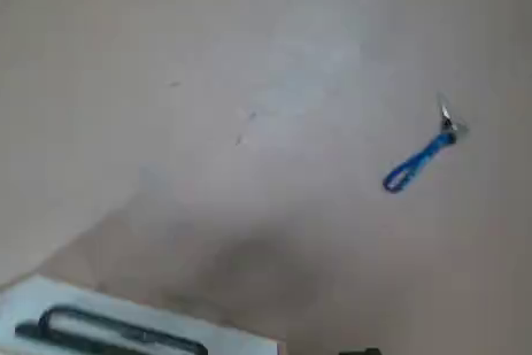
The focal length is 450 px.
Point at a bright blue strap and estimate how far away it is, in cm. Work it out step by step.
Pixel: (403, 174)
Endpoints: (387, 189), (447, 132)
Size in the image = √((447 − 387)² + (189 − 132)²) = 83 px
Physical size ≈ 10.3 cm
Distance from the camera = focal length × physical size / size in the image = 450 × 10.3 / 83 = 55.8 cm
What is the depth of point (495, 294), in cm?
59.1
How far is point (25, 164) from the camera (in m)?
0.559
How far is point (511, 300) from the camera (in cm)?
59.3
